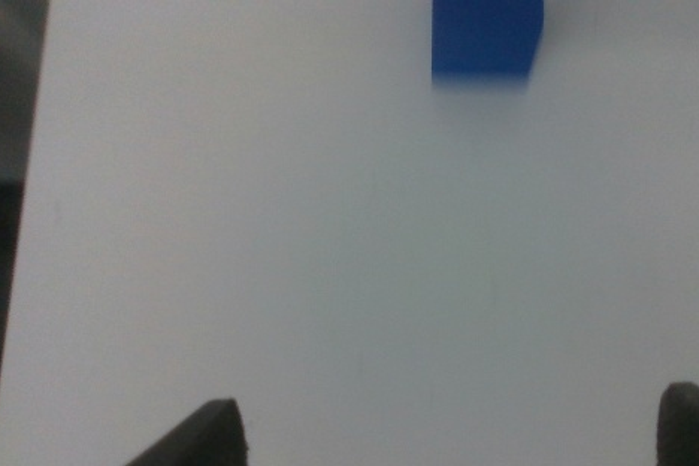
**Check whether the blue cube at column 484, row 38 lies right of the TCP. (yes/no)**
Yes

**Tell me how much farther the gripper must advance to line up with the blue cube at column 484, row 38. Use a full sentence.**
Ignoring sideways offset, the blue cube at column 484, row 38 is ahead of the fingertips along the tool axis by 22.5 centimeters.

